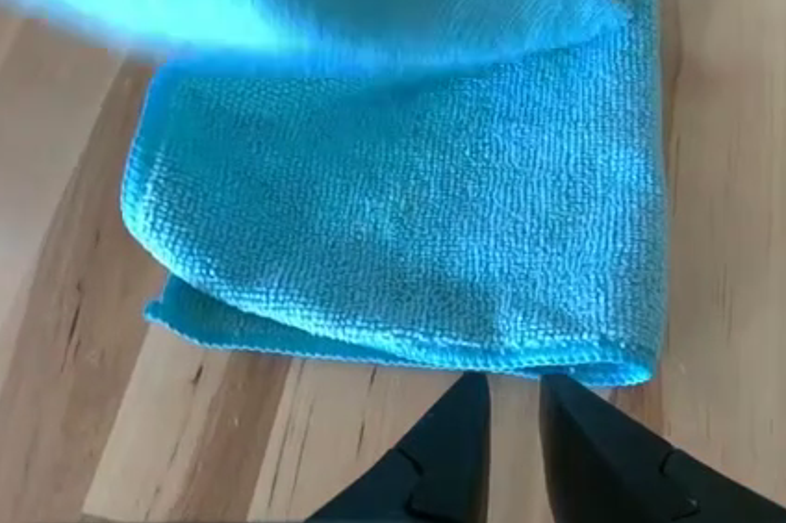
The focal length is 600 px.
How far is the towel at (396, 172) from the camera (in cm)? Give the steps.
Real size ≈ 15.3 cm
Edges: (126, 172), (660, 172)
Size in pixels = 660 - 126 = 534 px
Distance = focal length · real size / size in pixels = 600 · 15.3 / 534 = 17.2 cm
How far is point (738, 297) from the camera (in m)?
0.17
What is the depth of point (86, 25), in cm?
21.2
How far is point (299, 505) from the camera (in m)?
0.16
